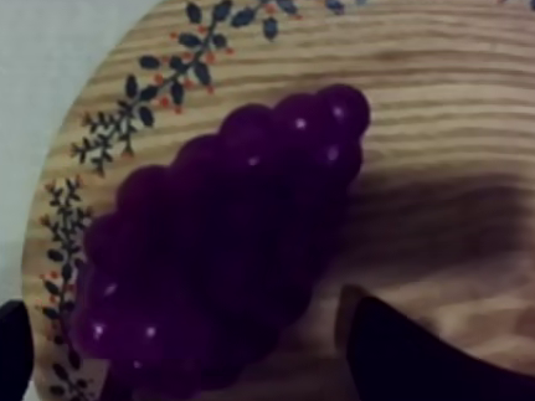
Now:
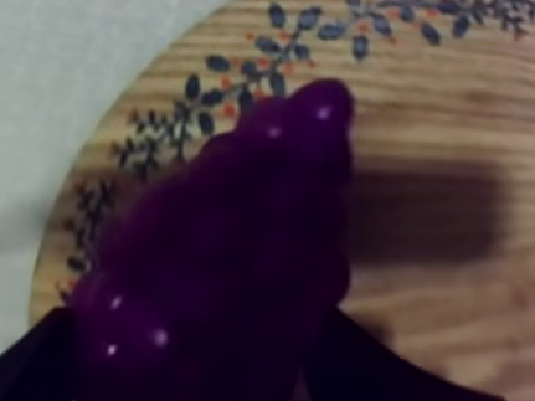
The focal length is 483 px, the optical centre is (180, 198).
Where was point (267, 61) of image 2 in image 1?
[191, 54]
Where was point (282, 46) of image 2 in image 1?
[201, 38]
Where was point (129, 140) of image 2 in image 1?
[85, 140]
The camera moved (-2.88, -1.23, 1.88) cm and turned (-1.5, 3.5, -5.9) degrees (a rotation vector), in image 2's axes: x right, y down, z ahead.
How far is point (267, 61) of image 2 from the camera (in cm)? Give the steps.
Same point in image 1: (191, 54)
Lens distortion: too large to triangulate
Depth by eye ≈ 14.7 cm
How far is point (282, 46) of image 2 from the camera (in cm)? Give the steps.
Same point in image 1: (201, 38)
Lens distortion: too large to triangulate
Depth by eye ≈ 14.5 cm
